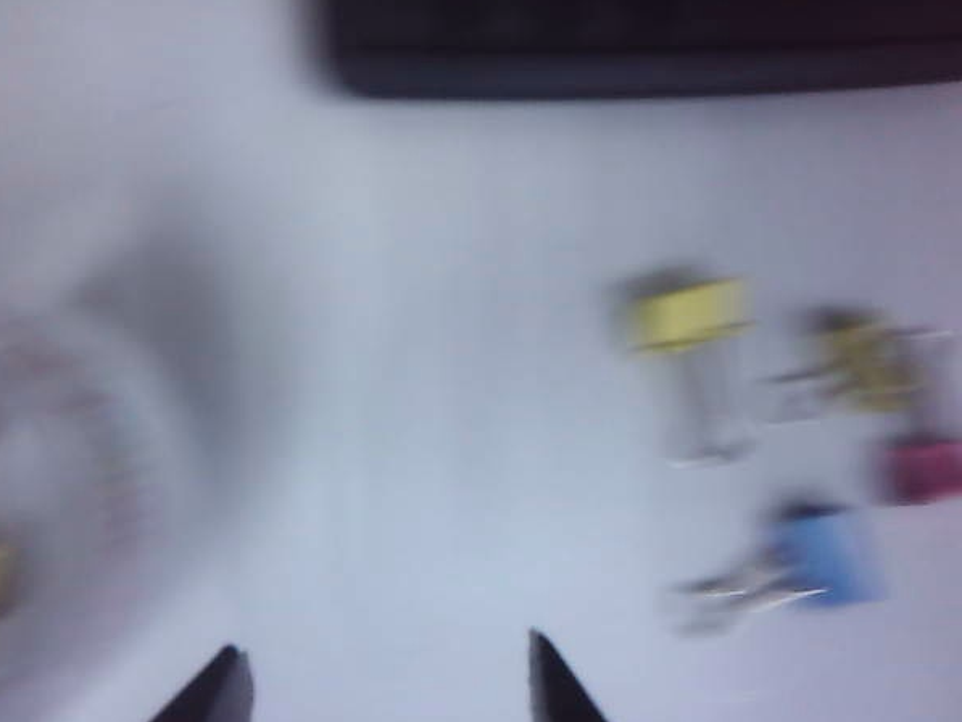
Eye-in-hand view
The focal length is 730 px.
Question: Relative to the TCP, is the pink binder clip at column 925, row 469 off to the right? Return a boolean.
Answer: True

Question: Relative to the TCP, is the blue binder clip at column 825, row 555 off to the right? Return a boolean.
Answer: True

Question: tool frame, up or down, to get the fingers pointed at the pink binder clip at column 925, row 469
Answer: It's down in the gripper's frame.

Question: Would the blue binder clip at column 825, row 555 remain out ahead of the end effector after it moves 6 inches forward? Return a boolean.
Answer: False

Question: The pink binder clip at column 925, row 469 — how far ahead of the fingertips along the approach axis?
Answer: Estimated 4.2 inches.

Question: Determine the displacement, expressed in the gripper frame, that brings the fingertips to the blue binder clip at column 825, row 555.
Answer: It's 4.2 inches to the right, 2.4 inches down and 3.4 inches forward.

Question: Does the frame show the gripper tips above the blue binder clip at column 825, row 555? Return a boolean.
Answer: False.

